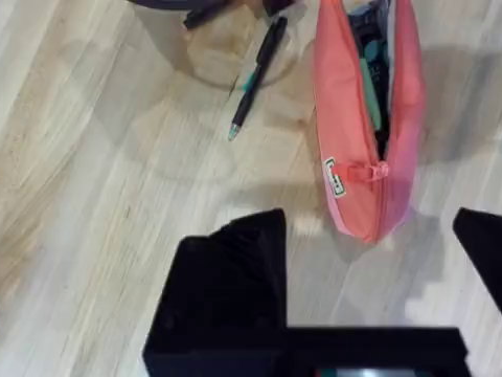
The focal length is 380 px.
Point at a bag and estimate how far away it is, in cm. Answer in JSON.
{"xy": [367, 177], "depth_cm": 31.2}
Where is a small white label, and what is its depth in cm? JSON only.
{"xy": [335, 179], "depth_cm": 35.1}
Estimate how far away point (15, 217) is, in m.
0.416
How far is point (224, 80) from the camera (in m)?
0.415
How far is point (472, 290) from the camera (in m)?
0.377
